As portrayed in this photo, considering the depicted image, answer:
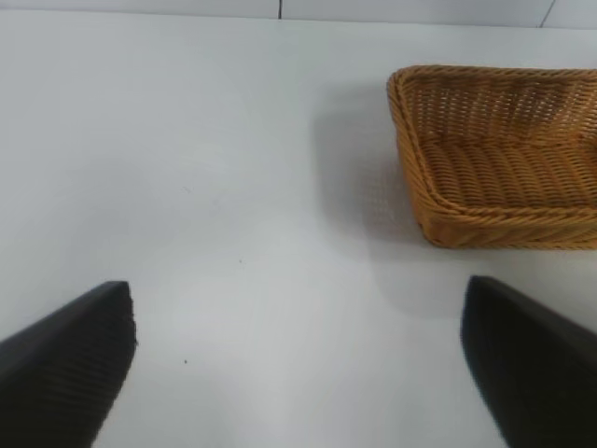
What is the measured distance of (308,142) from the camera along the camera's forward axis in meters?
0.529

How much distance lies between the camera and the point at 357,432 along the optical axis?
0.351 m

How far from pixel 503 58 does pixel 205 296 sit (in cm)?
51.9

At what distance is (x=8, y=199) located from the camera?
1.472 ft

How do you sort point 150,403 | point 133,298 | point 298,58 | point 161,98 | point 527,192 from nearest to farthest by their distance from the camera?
1. point 150,403
2. point 133,298
3. point 527,192
4. point 161,98
5. point 298,58

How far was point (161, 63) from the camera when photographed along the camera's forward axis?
590 mm

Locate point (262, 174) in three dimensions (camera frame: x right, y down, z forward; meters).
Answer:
(-0.043, -0.039, 0.495)

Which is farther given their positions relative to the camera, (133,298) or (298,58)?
(298,58)

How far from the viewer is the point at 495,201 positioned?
47.8 centimetres

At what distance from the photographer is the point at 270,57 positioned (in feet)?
2.023

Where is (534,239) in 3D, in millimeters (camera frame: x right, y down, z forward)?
(206, 25, 432)

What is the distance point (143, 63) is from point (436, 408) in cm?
49.2

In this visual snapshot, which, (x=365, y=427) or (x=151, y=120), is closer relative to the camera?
(x=365, y=427)

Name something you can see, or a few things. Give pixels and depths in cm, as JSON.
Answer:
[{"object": "basket", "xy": [448, 215], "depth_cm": 36.8}]

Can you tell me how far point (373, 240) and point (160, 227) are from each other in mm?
198

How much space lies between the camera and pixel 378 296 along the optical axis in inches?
16.55

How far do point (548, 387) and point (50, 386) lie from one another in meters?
0.089

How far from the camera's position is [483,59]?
25.83 inches
